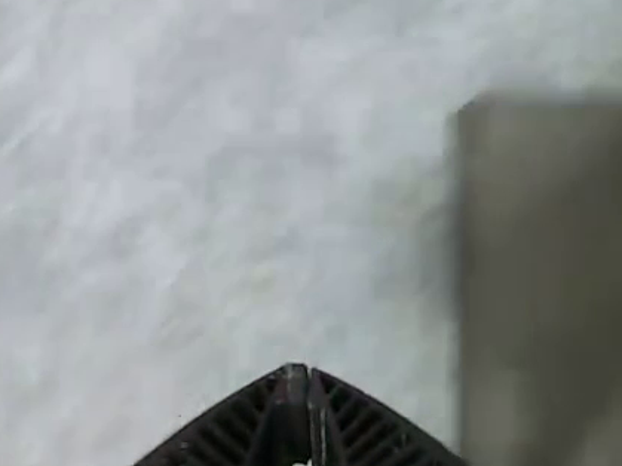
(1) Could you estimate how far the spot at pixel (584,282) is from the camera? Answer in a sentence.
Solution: The z-distance from the camera to the spot at pixel (584,282) is 0.164 meters.
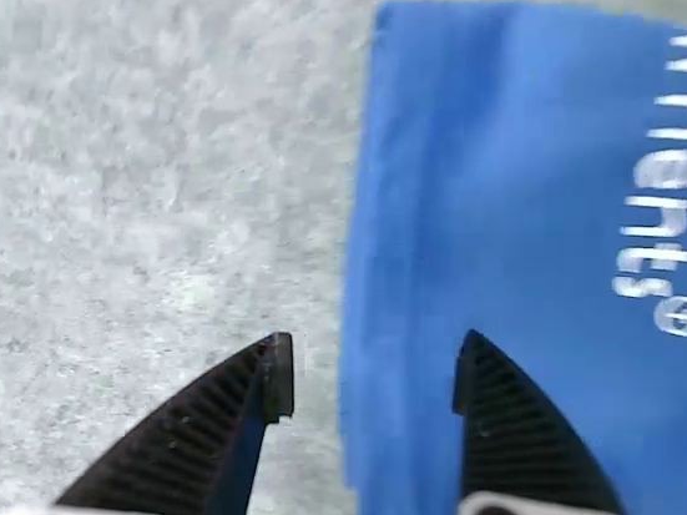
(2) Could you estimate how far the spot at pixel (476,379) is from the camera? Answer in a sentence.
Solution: The z-distance from the camera to the spot at pixel (476,379) is 0.113 meters.
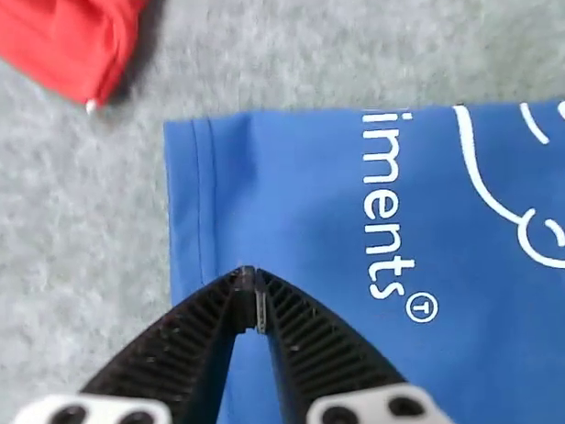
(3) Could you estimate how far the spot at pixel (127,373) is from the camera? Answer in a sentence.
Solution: The z-distance from the camera to the spot at pixel (127,373) is 0.084 meters.
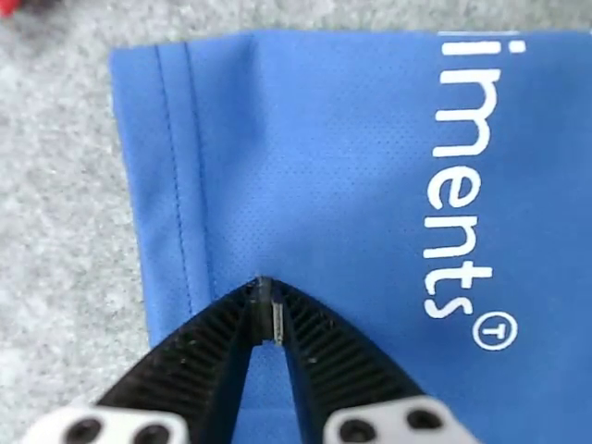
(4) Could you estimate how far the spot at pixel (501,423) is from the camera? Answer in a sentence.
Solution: The z-distance from the camera to the spot at pixel (501,423) is 0.123 meters.
